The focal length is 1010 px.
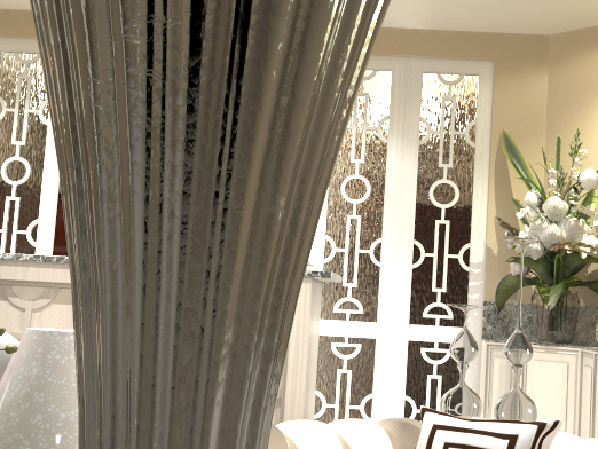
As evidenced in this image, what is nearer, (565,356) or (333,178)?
(565,356)

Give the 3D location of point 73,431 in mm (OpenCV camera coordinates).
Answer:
(-351, 325, 1644)

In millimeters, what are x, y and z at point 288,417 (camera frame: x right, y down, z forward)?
(-29, 566, 3009)

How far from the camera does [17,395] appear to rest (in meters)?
1.66

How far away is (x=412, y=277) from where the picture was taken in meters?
4.53

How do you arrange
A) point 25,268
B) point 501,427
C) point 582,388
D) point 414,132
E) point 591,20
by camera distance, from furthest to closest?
point 414,132, point 591,20, point 582,388, point 25,268, point 501,427

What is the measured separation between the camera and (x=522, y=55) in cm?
455

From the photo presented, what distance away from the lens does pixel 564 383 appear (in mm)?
4012

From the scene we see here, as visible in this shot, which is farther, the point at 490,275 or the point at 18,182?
the point at 18,182

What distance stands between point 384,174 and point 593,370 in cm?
140

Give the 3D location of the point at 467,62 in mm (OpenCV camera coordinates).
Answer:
(775, -743, 4587)

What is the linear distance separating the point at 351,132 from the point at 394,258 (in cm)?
61

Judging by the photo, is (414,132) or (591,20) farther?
(414,132)

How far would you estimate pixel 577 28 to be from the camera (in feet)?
14.4

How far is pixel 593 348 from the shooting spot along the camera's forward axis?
3.70 meters

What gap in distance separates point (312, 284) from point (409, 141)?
1682 millimetres

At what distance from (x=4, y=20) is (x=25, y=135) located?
1.83 ft

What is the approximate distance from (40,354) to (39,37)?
61.0 inches

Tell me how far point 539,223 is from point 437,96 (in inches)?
33.7

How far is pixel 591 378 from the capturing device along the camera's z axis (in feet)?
12.2

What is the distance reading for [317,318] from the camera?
330 centimetres

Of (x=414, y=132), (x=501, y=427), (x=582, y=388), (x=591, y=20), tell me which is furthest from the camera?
(x=414, y=132)

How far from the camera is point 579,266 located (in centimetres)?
405
